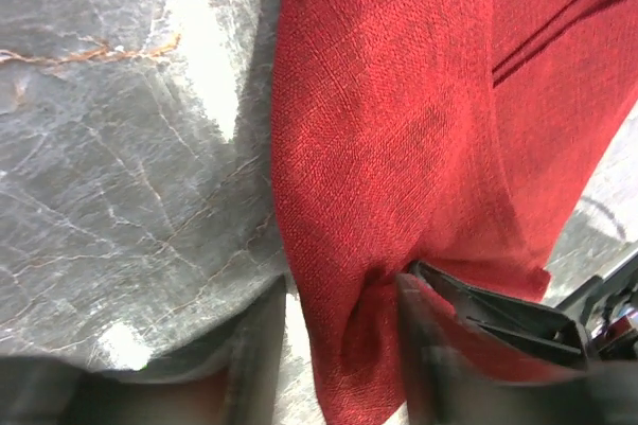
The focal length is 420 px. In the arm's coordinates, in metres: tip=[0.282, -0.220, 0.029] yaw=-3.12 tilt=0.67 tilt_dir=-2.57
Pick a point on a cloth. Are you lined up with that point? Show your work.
Cloth: at (450, 109)
Going straight down, the gripper lands at: (340, 282)
Gap right in the picture: about 0.062 m
Gap up in the picture: about 0.049 m
Picture right, in the arm's axes = (cos(yaw), sin(yaw)) = (cos(-3.12), sin(-3.12)) = (-1.000, -0.022)
Picture up, in the arm's axes = (-sin(yaw), cos(yaw)) = (0.022, -1.000)
Move = gap right * picture right + gap up * picture up = 0.062 * (-1.000, -0.022) + 0.049 * (0.022, -1.000) = (-0.061, -0.050) m
Goal = tip + move = (0.282, -0.220) + (-0.061, -0.050) = (0.221, -0.270) m
Distance to move = sqrt((-0.061)^2 + (-0.050)^2) = 0.079 m
Lined up (within 0.02 m)? 0.079 >= 0.02, so no
